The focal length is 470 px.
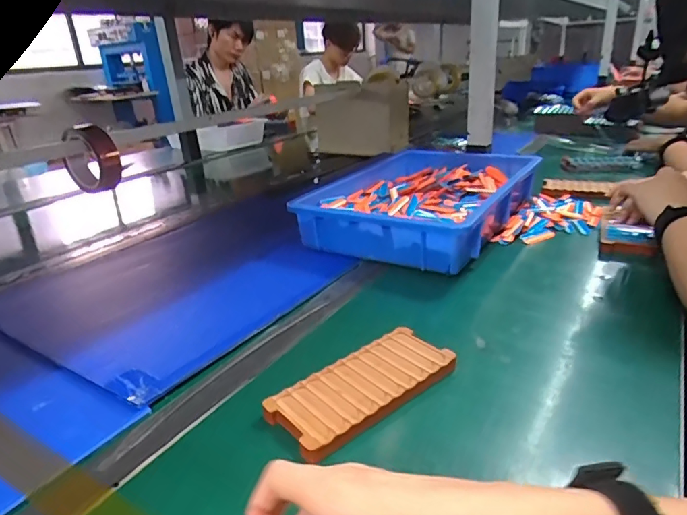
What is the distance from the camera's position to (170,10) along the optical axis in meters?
1.304

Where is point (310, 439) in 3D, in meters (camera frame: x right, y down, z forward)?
(-0.026, 0.141, 0.368)

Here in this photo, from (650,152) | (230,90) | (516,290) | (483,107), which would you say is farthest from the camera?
(230,90)

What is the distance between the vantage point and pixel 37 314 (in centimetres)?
59.9

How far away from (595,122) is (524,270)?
1.296 m

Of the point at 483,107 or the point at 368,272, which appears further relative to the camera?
the point at 483,107

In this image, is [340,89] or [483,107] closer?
[483,107]

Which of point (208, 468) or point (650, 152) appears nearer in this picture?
point (208, 468)

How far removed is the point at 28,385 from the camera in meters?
0.466

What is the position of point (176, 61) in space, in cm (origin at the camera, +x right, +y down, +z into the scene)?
(-47.7, -56.1, 135.9)

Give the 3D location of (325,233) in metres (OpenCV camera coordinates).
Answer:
(-0.026, -0.036, 0.712)

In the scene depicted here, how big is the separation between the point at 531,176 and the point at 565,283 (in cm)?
31.6

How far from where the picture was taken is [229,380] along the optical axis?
46.3 cm

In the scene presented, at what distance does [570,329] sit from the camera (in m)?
0.517

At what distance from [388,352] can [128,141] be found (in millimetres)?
1368

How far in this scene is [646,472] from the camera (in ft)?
1.309

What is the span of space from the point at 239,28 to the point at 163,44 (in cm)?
89.2

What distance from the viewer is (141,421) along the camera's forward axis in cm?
42.0

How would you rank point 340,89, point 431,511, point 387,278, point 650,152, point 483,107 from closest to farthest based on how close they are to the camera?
point 431,511 → point 387,278 → point 483,107 → point 650,152 → point 340,89

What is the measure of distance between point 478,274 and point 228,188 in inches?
64.02

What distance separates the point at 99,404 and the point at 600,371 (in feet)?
1.562

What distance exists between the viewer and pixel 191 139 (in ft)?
4.850

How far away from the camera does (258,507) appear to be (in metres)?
0.229
